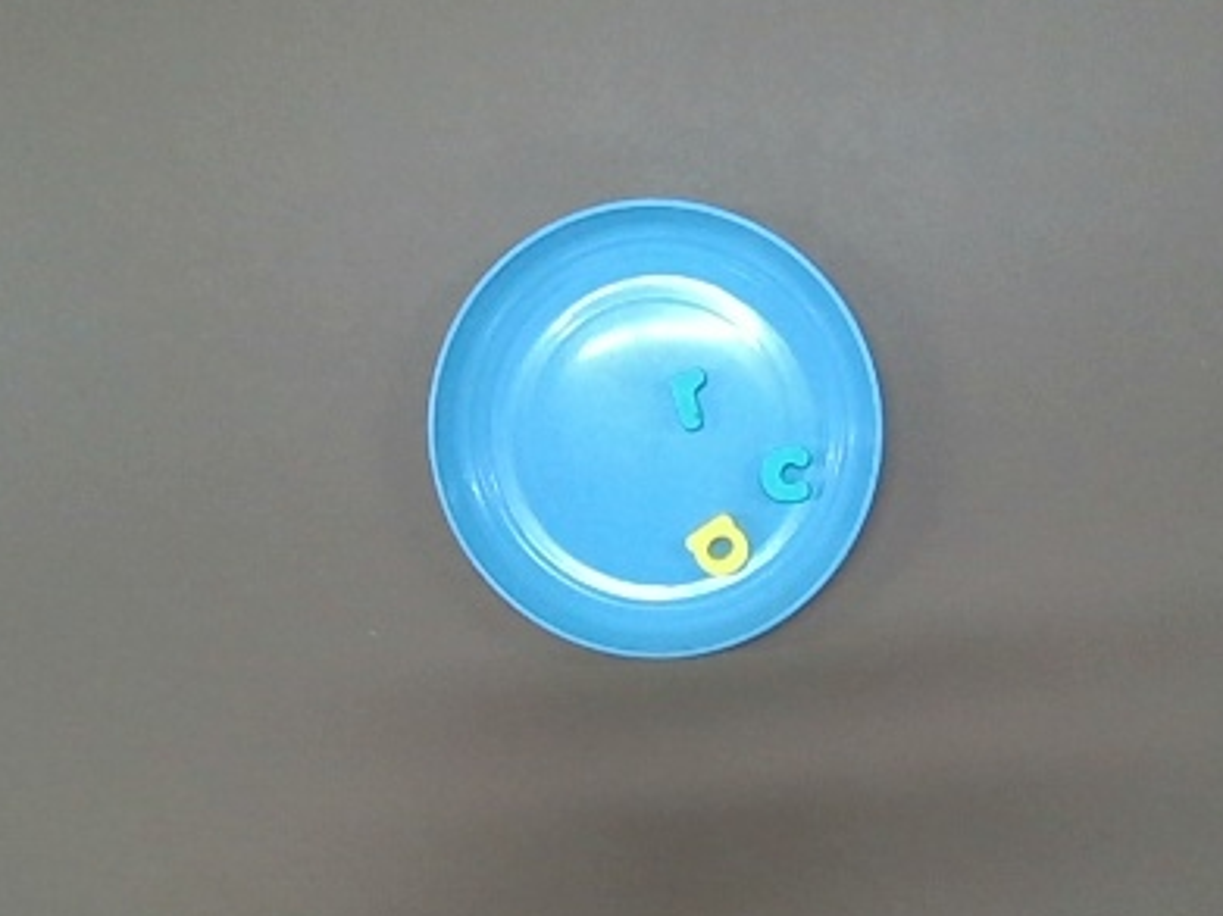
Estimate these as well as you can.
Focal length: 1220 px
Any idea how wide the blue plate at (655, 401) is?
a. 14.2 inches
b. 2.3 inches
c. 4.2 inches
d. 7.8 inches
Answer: d
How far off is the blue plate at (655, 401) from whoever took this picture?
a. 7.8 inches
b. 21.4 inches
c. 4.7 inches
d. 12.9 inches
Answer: b
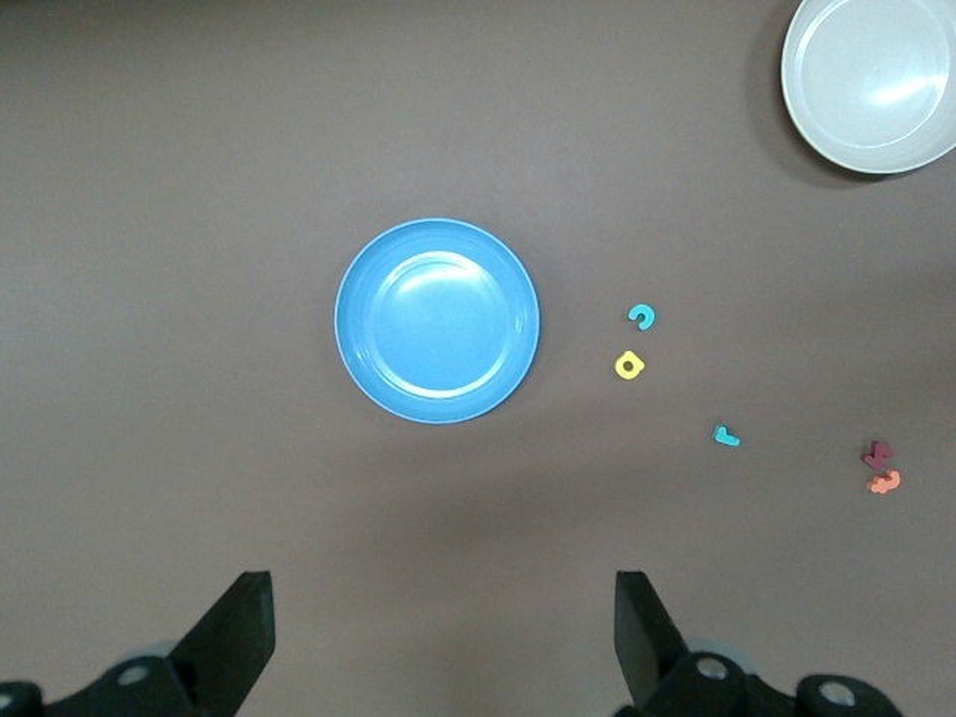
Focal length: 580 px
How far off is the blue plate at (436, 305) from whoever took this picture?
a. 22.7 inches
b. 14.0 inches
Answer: a
